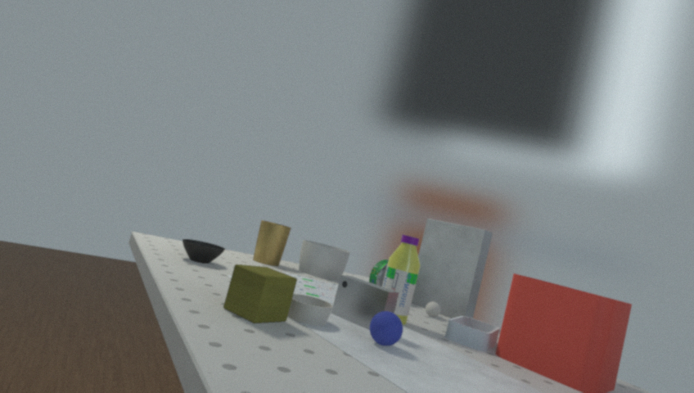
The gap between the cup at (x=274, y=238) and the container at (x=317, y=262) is 4.0 cm.
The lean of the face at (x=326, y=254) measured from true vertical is 2°.
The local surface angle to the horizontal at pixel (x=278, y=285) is 90°.
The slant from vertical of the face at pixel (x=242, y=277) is 0°.
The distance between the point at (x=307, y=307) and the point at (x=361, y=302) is 10.6 cm.
